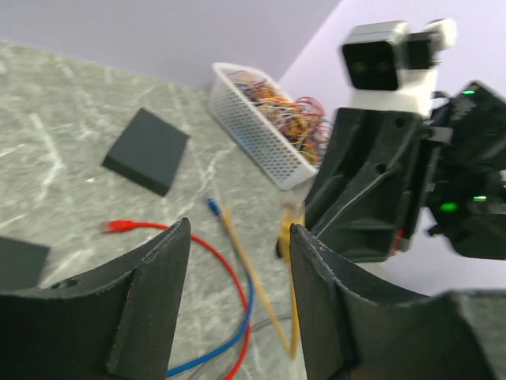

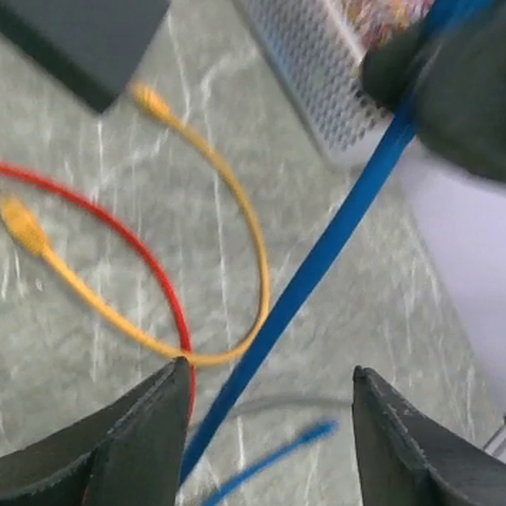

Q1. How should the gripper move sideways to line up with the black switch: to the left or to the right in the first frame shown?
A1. Left

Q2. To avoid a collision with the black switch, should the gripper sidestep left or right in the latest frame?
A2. Right

